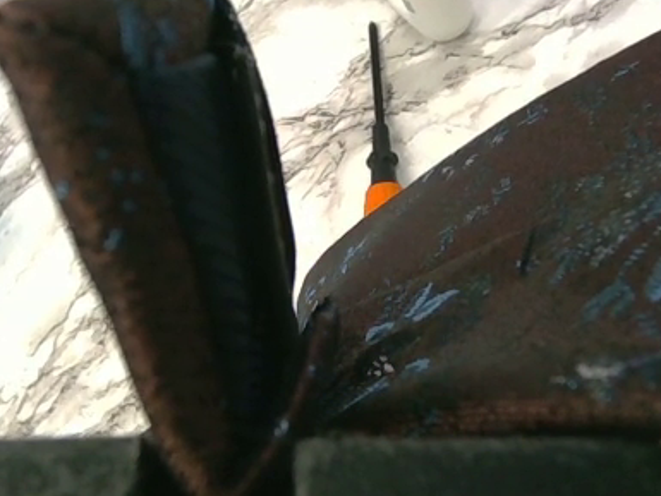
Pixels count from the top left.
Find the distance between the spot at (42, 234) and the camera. 495 mm
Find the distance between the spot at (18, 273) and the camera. 492 mm
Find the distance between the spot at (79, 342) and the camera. 439 mm
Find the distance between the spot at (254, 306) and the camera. 66 mm
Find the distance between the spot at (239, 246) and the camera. 63 mm
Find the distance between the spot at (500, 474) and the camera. 33 mm
